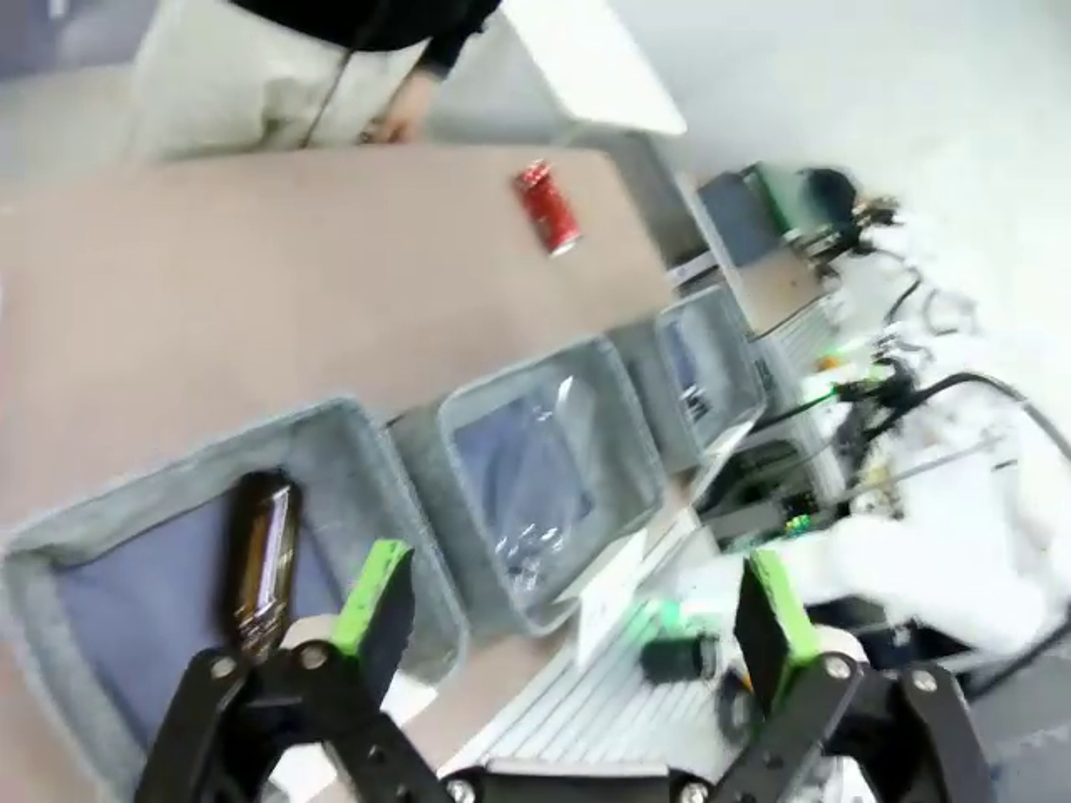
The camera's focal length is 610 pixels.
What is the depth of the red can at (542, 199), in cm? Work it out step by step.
Actual size ≈ 12.7 cm
Opposite edges: (527, 169), (568, 248)
Size in pixels = √((568 - 527)² + (248 - 169)²) = 89 px
Depth = focal length × actual size / size in pixels = 610 × 12.7 / 89 = 87.0 cm
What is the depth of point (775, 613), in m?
0.111
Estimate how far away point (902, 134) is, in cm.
266.0
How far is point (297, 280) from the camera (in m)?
0.545
